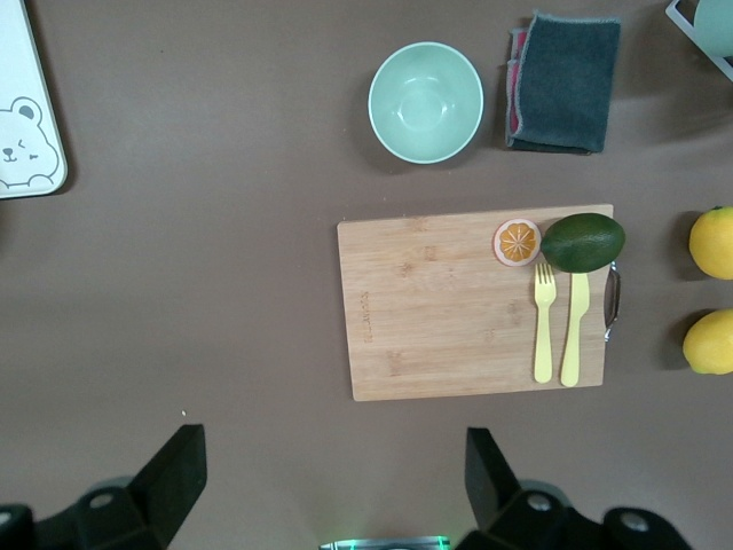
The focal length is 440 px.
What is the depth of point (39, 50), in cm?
50.6
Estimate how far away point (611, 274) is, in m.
0.550
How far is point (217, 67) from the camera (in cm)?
50.6
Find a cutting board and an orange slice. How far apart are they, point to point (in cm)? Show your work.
Cutting board: pixel (441, 317), depth ≈ 56.0 cm
Orange slice: pixel (518, 237), depth ≈ 52.9 cm
Difference in the image plane ≈ 13.1 cm
Depth difference = 56.0 − 52.9 = 3.1 cm
Distance = √(difference in the image plane² + depth difference²) = √(13.1² + 3.1²) = 13.5 cm
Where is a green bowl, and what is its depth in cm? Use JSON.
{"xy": [426, 94], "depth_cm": 49.3}
